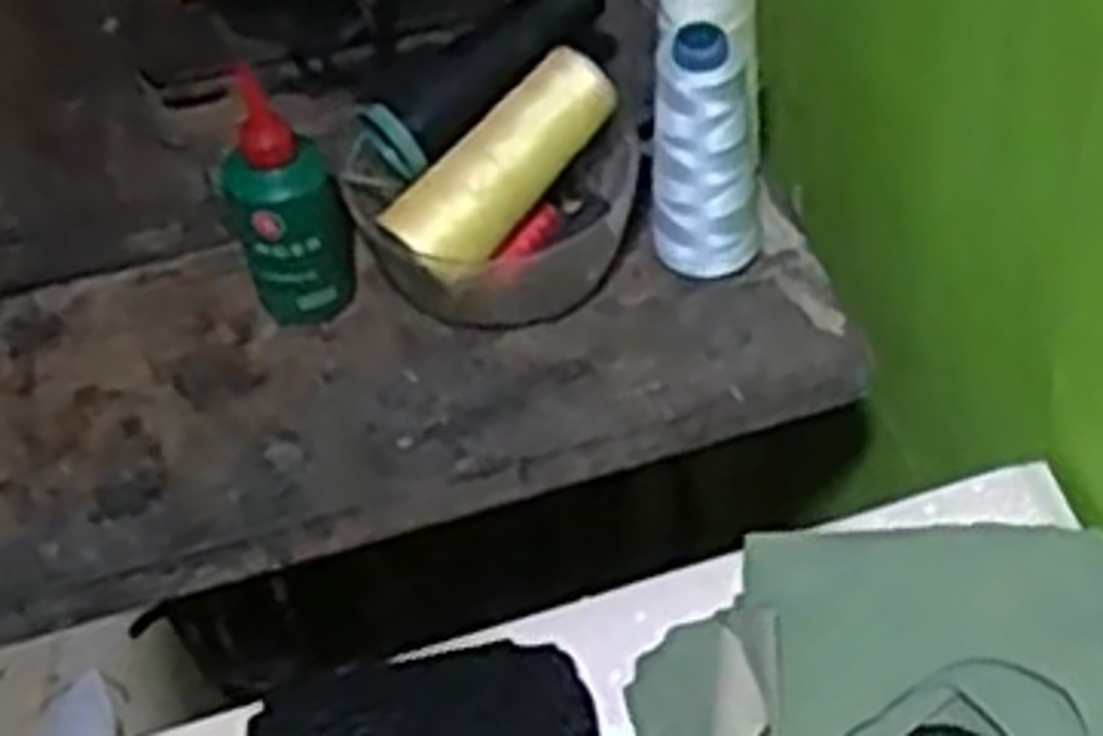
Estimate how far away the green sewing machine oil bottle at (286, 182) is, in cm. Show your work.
Endpoints: (236, 74), (332, 321)
Actual size ≈ 10.9 cm
Size in the image = √((332 - 236)² + (321 - 74)²) = 265 px
Focal length ≈ 1720 px
Distance = focal length · actual size / size in the image = 1720 · 10.9 / 265 = 70.7 cm
